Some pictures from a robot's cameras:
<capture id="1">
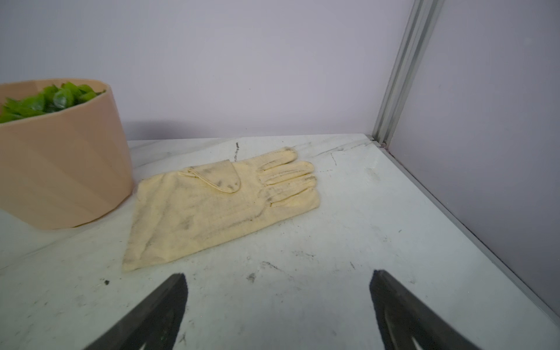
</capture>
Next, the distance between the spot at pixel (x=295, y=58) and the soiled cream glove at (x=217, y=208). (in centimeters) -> 28.6cm
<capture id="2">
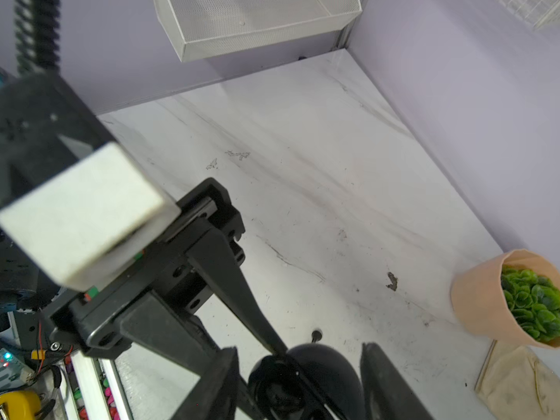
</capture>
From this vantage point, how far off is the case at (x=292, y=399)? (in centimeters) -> 10.9cm
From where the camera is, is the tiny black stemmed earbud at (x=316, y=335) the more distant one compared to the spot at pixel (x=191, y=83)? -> No
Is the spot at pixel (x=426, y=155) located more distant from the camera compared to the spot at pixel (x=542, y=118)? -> Yes
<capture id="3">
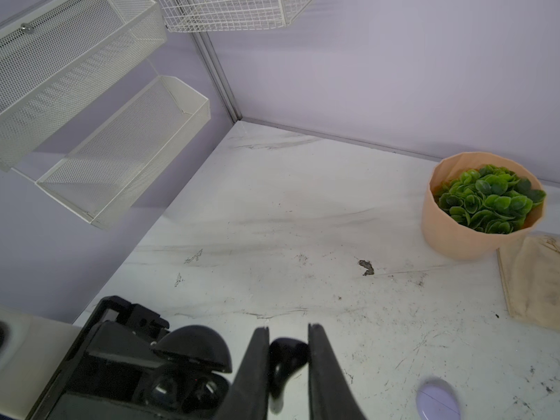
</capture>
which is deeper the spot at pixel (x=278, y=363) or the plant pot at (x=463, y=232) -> The plant pot at (x=463, y=232)
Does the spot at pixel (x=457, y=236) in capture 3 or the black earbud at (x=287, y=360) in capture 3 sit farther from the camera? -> The spot at pixel (x=457, y=236) in capture 3
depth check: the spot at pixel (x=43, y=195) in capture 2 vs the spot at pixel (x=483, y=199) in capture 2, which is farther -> The spot at pixel (x=483, y=199) in capture 2
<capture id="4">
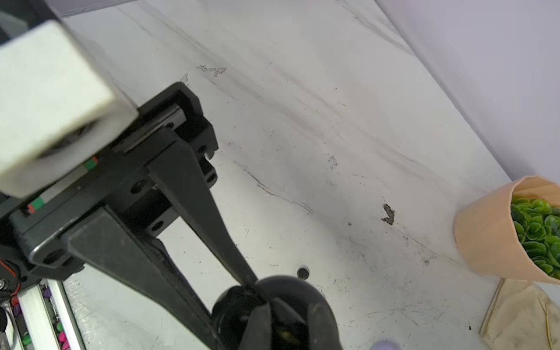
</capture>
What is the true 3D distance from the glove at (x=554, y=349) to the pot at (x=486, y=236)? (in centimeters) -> 21.8cm
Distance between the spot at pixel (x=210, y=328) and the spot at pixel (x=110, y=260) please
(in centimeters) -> 4.8cm
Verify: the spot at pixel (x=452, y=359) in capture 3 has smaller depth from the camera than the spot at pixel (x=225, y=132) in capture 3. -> Yes
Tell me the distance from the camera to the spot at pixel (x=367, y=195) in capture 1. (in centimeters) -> 28.6cm
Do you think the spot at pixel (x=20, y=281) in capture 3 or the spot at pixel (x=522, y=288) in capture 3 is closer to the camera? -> The spot at pixel (x=522, y=288) in capture 3
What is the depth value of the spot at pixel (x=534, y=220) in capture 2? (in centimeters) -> 49.0cm
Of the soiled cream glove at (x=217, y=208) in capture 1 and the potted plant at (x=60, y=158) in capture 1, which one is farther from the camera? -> The soiled cream glove
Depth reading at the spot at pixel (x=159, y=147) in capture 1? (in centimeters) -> 36.4cm
